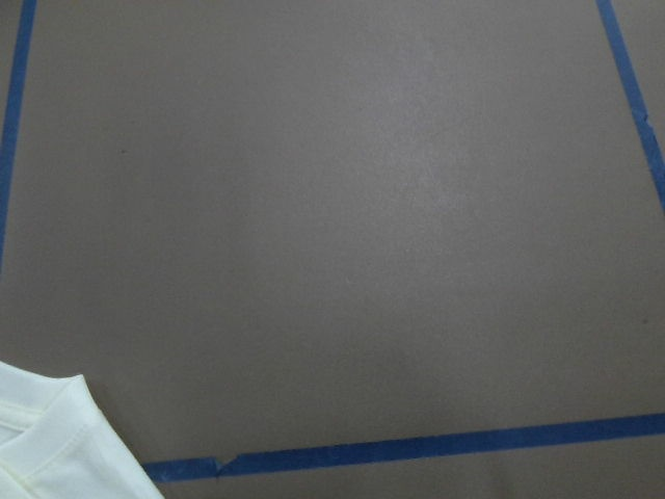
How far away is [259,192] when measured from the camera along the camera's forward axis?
0.29m

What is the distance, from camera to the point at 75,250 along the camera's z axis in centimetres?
28.0

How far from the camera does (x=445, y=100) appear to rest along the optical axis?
0.31 metres

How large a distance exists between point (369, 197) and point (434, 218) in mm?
41

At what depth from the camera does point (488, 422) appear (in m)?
0.25

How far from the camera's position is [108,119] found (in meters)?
0.31

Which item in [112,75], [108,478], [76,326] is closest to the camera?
[108,478]

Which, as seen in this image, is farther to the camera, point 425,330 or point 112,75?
point 112,75

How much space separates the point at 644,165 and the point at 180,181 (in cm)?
28.2

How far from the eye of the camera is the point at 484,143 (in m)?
0.30

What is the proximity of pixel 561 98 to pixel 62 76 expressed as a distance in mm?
327

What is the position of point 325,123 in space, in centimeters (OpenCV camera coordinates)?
(-0.5, -7.9, 30.4)

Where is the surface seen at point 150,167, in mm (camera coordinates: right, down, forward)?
(-113, -49, 296)

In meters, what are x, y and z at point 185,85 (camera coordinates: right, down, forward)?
(-0.097, -0.106, 0.315)

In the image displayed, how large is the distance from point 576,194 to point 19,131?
349 millimetres

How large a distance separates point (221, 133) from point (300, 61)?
0.07 meters

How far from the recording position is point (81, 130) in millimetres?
306

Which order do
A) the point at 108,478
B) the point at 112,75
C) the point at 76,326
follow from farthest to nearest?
the point at 112,75, the point at 76,326, the point at 108,478

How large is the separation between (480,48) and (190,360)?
0.879ft

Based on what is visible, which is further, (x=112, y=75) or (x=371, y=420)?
(x=112, y=75)

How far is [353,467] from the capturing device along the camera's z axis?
0.789 ft

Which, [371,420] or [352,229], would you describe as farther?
[352,229]

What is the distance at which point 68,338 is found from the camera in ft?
0.86
